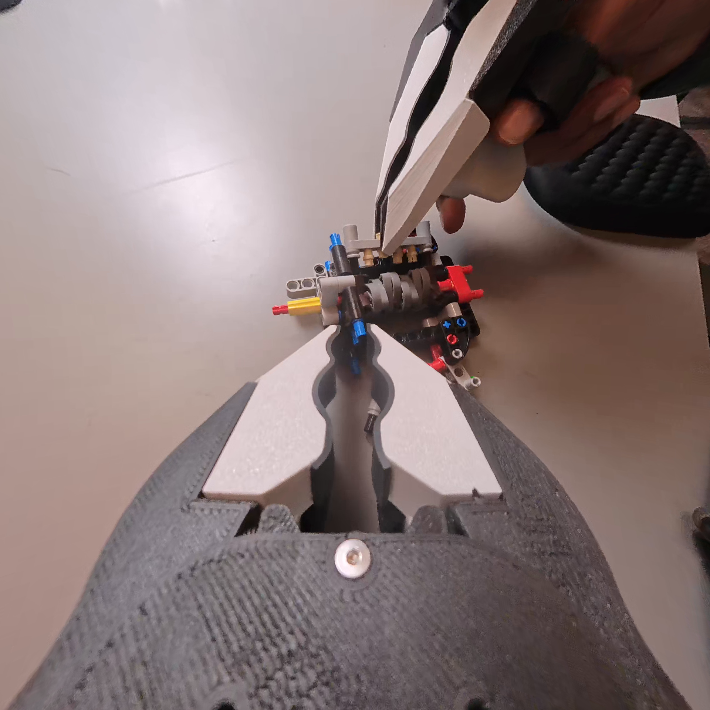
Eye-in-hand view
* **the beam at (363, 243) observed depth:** 149 mm
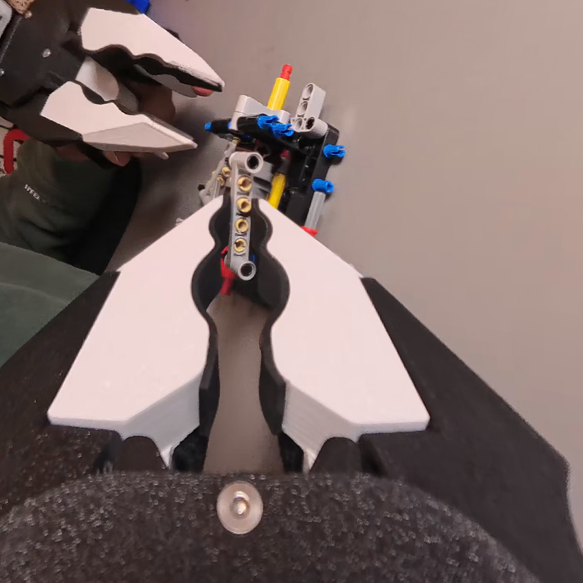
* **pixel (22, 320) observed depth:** 274 mm
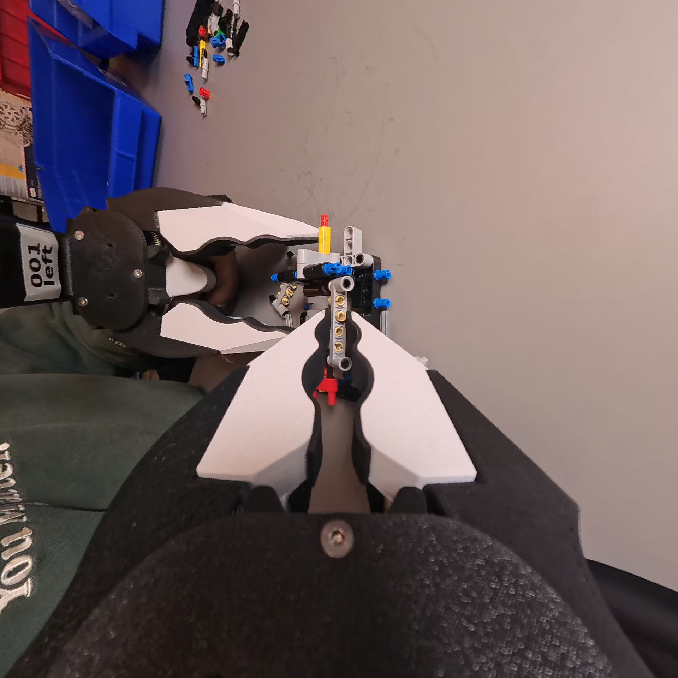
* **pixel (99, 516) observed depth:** 212 mm
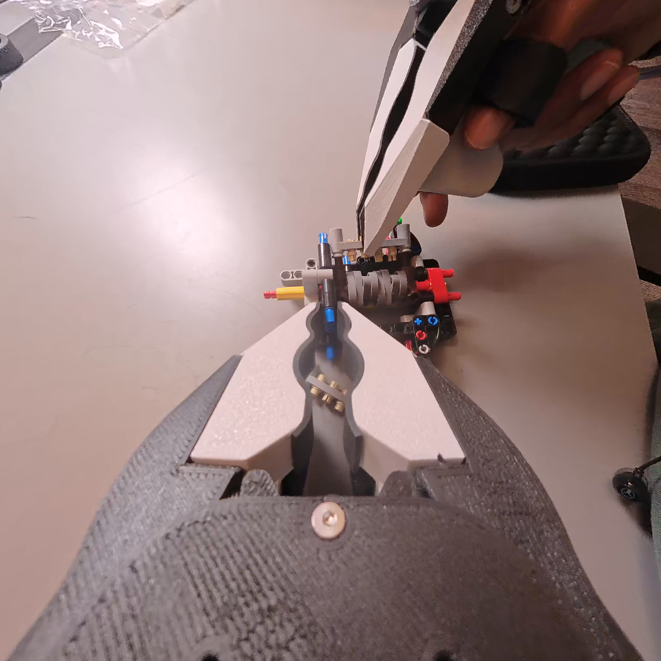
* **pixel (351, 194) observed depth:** 223 mm
